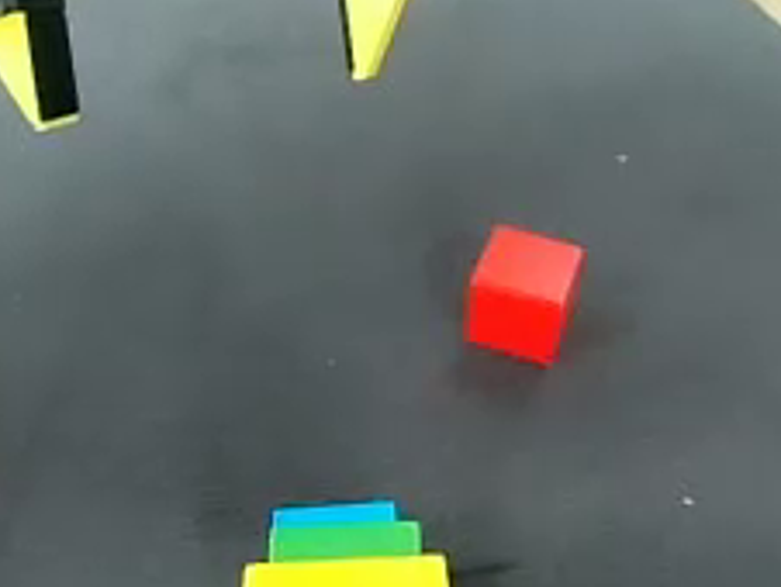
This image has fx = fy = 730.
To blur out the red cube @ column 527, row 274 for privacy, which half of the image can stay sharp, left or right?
left
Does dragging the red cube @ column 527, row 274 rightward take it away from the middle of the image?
yes
